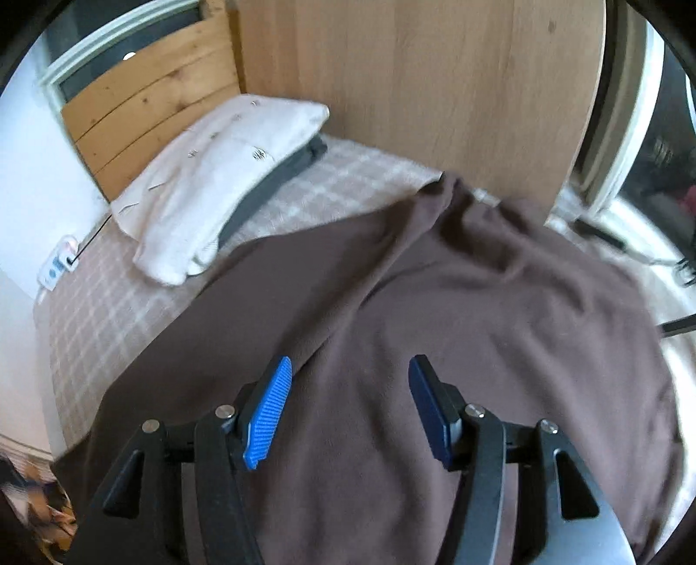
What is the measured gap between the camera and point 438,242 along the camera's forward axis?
20.6cm

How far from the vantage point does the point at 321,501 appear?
12.0 cm

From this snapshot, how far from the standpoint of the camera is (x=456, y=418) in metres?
0.071

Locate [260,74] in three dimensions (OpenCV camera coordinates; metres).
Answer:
(-0.162, -0.399, 0.355)

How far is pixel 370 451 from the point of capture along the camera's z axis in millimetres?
135

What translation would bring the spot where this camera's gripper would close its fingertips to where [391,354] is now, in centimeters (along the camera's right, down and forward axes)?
(2.6, 0.3, 3.2)

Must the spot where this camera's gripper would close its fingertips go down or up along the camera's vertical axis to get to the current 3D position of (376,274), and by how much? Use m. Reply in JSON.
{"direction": "up", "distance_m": 0.048}

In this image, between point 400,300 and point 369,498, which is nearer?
point 369,498

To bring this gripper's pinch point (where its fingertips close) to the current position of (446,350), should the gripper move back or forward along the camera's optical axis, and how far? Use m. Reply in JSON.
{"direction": "forward", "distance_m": 0.032}

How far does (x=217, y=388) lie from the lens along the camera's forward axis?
15.3cm

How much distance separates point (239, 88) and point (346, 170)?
1.320 ft

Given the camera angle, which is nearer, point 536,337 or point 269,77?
point 536,337

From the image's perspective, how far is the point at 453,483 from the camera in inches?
4.77

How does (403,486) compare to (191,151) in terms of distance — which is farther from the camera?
(191,151)

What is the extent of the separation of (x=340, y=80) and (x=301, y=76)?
83 millimetres

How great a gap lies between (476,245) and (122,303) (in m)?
0.387

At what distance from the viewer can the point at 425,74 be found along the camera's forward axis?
0.670ft

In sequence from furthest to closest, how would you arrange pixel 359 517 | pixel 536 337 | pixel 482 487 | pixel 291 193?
pixel 291 193
pixel 536 337
pixel 359 517
pixel 482 487

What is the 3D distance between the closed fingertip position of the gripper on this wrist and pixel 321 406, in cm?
4.5

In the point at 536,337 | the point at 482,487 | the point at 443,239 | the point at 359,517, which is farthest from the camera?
the point at 443,239

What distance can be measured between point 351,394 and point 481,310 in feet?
0.344

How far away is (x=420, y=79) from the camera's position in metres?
0.212

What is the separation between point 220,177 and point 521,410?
13.29 inches

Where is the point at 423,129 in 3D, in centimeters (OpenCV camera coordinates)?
(8.5, -18.3, 25.5)

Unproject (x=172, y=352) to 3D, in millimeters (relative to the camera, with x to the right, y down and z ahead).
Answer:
(-136, 48, 172)

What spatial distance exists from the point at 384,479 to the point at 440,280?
13.8 centimetres

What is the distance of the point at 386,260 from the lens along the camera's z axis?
0.191 metres
